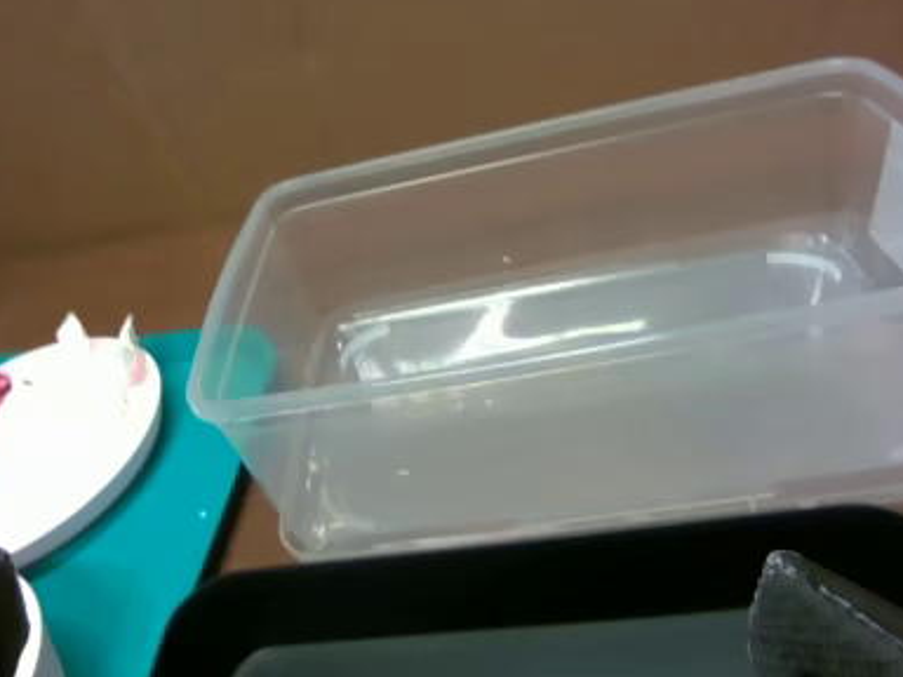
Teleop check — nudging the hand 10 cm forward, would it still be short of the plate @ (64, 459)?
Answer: Yes
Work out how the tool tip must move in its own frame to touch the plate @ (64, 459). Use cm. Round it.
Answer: 19 to the left / 19 down / 29 forward
